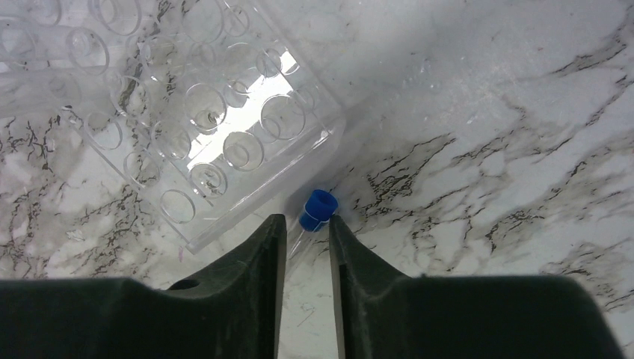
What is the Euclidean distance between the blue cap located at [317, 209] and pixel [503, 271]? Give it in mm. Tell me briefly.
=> From the blue cap located at [317, 209] to pixel [503, 271] it is 93 millimeters.
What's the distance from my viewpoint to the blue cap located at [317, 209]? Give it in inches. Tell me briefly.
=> The blue cap located at [317, 209] appears at a camera distance of 5.6 inches.
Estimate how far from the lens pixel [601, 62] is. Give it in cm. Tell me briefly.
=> The range from the camera to pixel [601, 62] is 11.1 centimeters.
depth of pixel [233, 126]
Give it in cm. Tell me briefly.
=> From the lens, pixel [233, 126] is about 14.3 centimeters away.
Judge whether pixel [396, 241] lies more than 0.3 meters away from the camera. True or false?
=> False
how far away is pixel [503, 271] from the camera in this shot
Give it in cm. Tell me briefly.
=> In this image, the depth of pixel [503, 271] is roughly 15.2 centimeters.
